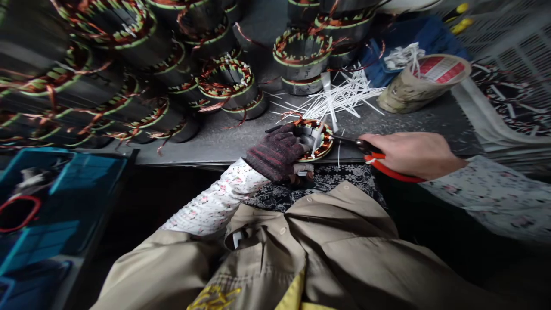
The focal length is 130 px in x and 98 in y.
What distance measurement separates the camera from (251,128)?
350 mm

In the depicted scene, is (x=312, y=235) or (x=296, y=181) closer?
(x=312, y=235)

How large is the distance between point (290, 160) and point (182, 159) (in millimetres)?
301

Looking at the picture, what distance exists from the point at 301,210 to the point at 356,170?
0.224 m

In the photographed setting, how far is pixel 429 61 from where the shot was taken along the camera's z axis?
0.239 m

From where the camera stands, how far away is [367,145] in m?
0.228

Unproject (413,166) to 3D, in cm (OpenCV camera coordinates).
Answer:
(20.1, 2.0, 19.4)

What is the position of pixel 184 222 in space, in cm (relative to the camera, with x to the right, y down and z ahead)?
(-14.4, 14.4, 21.9)

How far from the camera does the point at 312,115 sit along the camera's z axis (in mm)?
332

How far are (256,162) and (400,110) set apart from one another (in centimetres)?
33.6

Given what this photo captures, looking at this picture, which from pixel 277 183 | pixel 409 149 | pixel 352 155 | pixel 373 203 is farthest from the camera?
pixel 277 183

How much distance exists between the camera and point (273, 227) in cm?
27.4

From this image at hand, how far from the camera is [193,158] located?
351 mm

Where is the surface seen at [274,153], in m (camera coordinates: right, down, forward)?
(0.002, -0.005, 0.213)

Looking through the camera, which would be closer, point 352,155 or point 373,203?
point 352,155

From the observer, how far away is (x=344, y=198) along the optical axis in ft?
1.232

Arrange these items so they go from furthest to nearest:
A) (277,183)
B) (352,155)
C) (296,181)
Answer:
(296,181), (277,183), (352,155)

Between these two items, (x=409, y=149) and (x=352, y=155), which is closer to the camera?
(x=409, y=149)

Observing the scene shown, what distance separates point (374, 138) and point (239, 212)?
18.51 inches

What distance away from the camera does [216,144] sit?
35.1cm

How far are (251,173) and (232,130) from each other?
0.207 m

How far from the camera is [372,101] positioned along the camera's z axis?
32.1 cm

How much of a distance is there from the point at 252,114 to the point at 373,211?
0.450m
